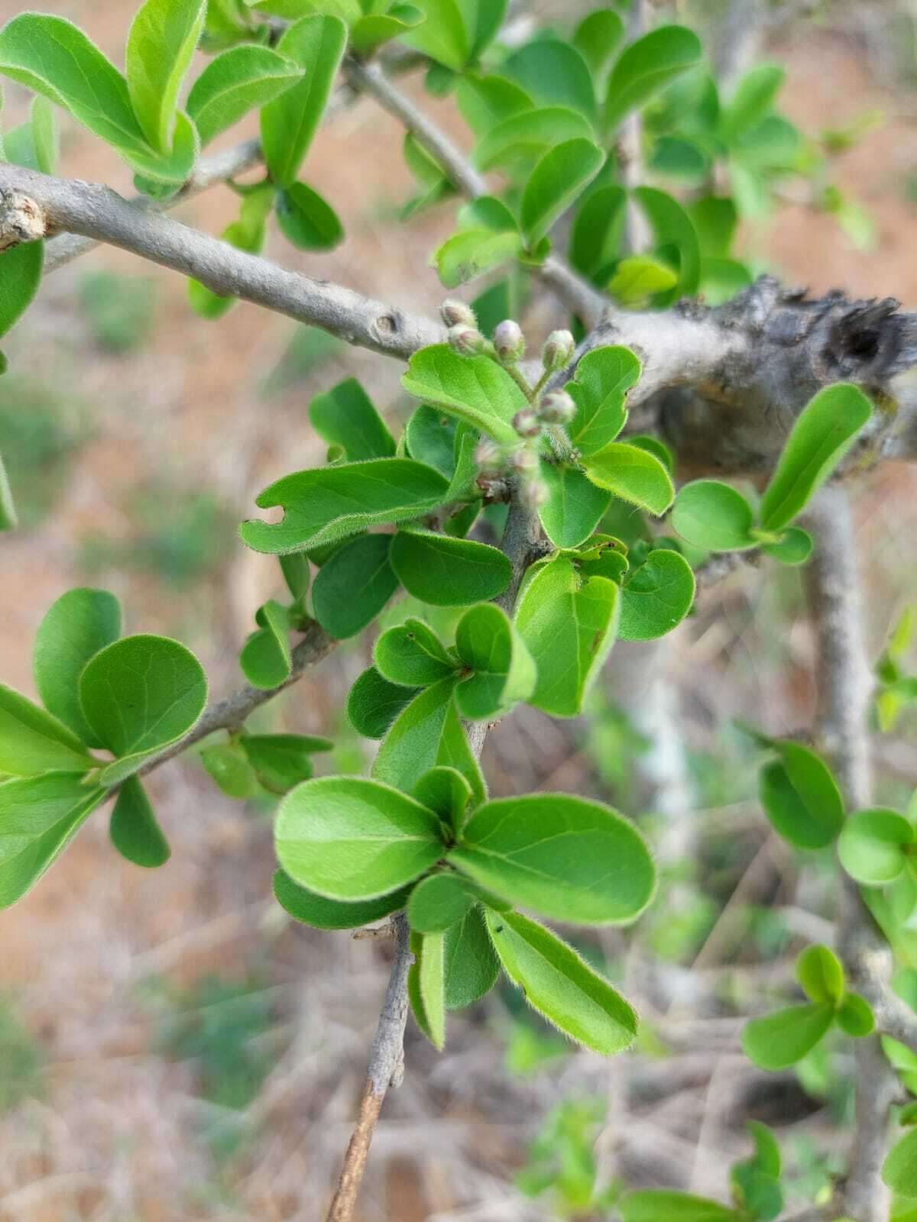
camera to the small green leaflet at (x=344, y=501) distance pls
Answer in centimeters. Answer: Approximately 19.7 cm.
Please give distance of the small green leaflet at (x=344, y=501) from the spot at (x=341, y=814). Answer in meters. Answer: Approximately 0.050 m.
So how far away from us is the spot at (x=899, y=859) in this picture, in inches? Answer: Approximately 9.5 in.
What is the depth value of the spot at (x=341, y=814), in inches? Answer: Approximately 6.7 in.
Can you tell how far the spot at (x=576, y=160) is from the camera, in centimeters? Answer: Approximately 23.0 cm.
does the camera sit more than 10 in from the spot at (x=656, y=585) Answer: No.
